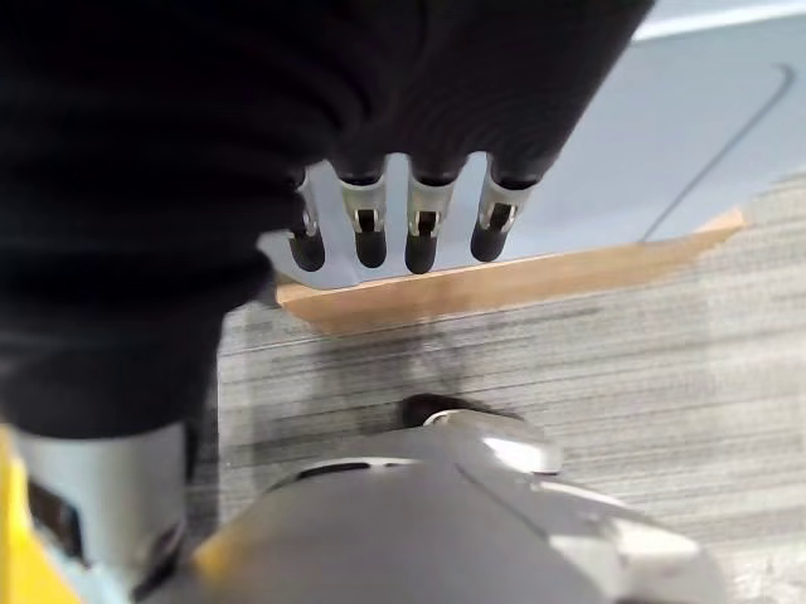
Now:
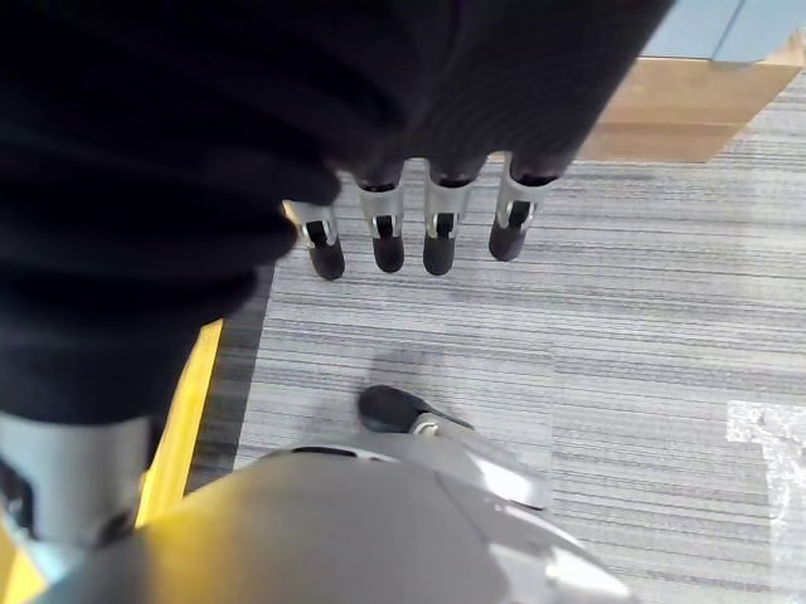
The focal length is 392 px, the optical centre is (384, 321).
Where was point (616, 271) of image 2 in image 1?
[588, 427]
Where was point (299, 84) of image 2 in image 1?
on the gripper
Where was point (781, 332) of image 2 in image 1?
[771, 461]
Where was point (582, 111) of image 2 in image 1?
on the gripper
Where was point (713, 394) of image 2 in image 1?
[717, 548]
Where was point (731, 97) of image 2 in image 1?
[665, 250]
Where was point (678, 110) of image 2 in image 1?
[611, 265]
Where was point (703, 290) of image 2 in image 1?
[681, 430]
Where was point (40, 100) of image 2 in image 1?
on the gripper
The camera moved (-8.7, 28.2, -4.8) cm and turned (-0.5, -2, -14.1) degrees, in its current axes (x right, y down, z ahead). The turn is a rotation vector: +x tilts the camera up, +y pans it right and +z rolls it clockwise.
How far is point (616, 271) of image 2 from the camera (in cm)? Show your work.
Same point in image 1: (588, 427)
Lens distortion: small
With the camera's turn undone = (588, 427) rotated by (0.5, 2, 14.1) degrees = (573, 474)
Shift in y = 474 - 271 = 203 px
Pixels from centre = 474 - 321 = 153 px
Depth = (focal length · move down - pixels from centre · move ahead) / shift = (392 · 28.2 - 153 · (-4.8)) / 203 = (11054.4 - (-734.4)) / 203 = 11788.8 / 203 = 58.1 cm
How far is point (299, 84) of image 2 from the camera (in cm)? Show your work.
Same point in image 1: it moves with the camera, so can't triangulate
Depth by eye ≈ 5.5 cm
